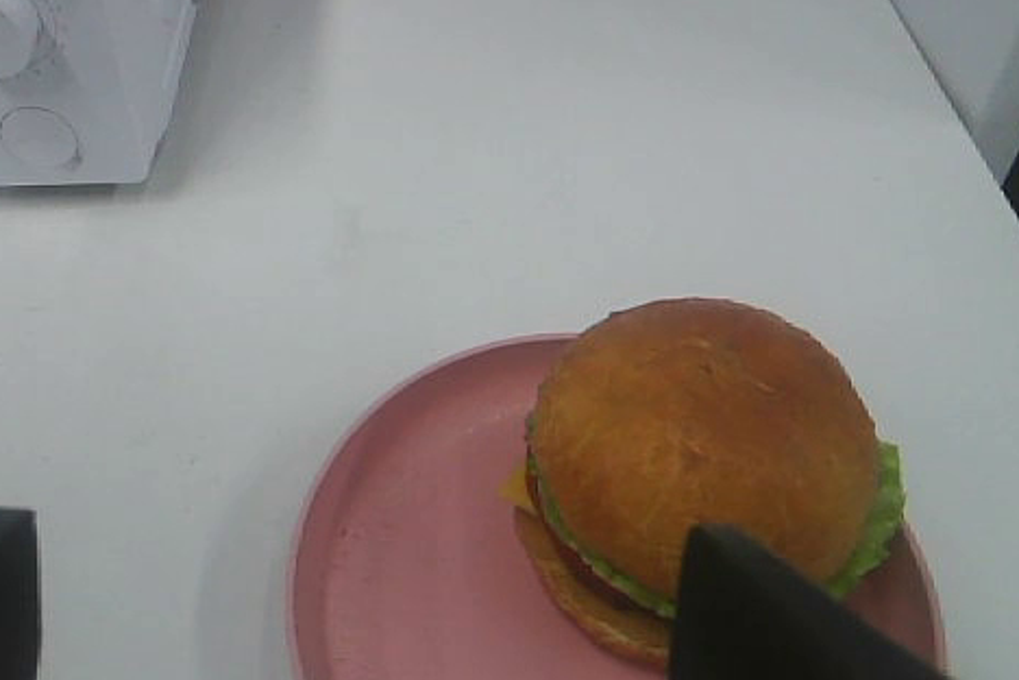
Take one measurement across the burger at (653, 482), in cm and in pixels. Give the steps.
Physical size ≈ 11.4 cm
Edge pixels: (518, 536), (861, 402)
Size in the image = √((861 - 518)² + (536 - 402)²) = 368 px
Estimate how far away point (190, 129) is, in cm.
56.6
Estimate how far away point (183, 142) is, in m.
0.560
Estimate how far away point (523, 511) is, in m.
0.363
